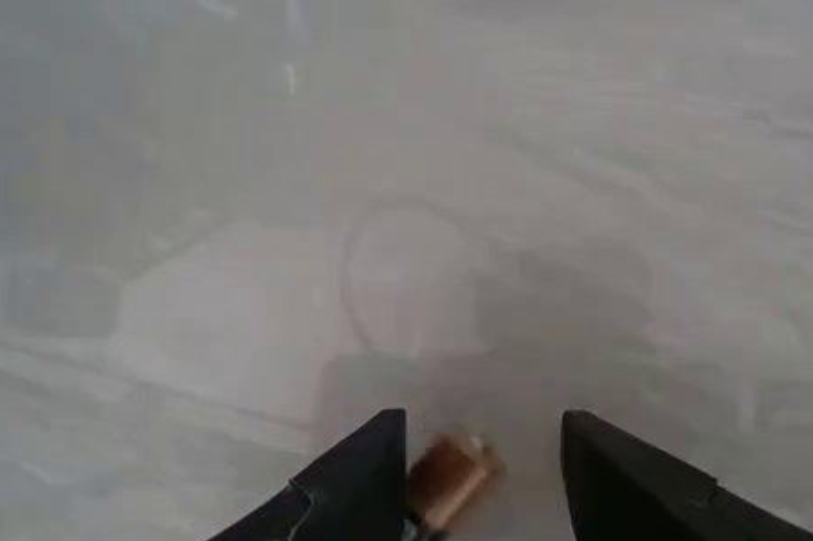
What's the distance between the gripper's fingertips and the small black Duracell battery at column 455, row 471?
about 1 cm

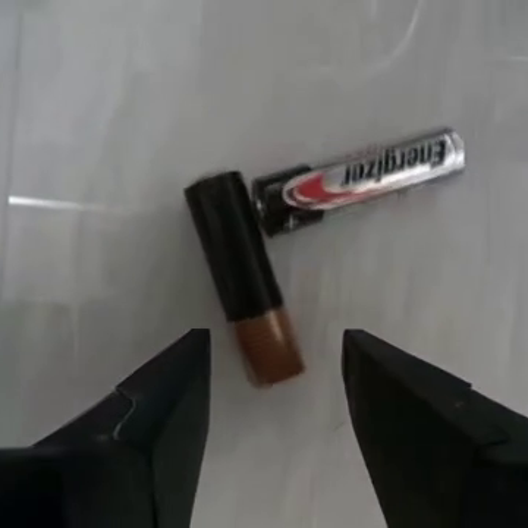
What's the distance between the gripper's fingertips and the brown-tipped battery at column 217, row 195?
about 4 cm

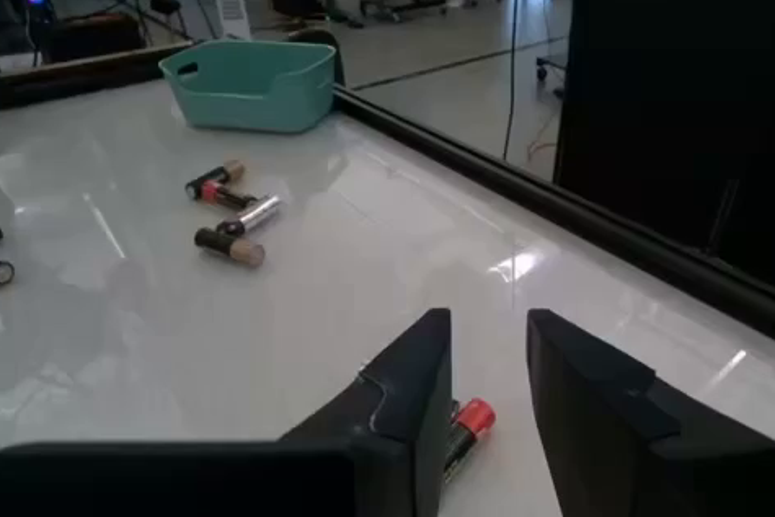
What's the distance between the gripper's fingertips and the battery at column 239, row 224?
about 28 cm

